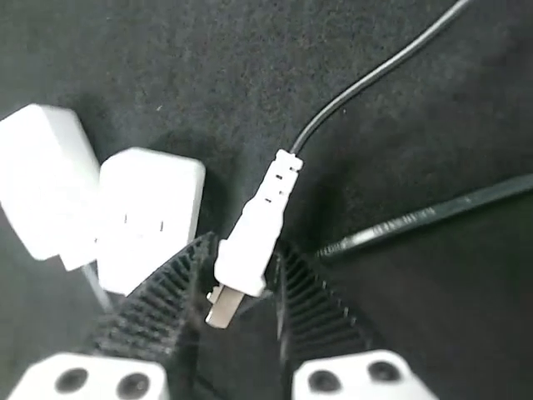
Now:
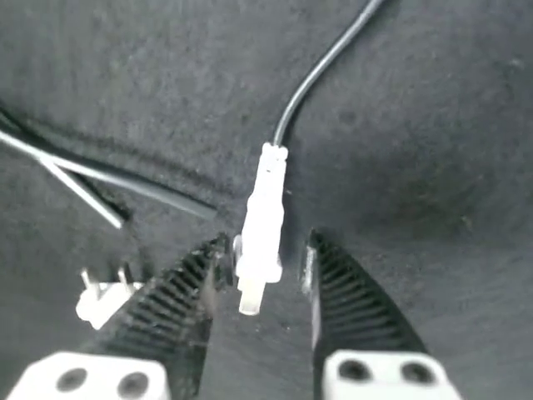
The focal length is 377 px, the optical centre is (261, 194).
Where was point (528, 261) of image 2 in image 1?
out of view
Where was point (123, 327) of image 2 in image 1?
on the gripper
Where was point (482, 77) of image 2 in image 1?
out of view
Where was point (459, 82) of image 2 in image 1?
out of view
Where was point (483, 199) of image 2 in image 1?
out of view
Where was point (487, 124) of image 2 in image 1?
out of view
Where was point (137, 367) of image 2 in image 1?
on the gripper
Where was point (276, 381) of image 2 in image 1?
out of view
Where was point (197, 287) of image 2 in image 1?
on the gripper
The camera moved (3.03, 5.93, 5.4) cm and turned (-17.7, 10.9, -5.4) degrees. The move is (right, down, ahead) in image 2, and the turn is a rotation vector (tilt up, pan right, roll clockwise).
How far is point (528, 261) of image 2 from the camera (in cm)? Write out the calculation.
Same point in image 1: out of view, so can't triangulate
Estimated depth: about 13.2 cm
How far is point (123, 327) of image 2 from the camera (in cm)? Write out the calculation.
Same point in image 1: it moves with the camera, so can't triangulate
Estimated depth: about 8.8 cm
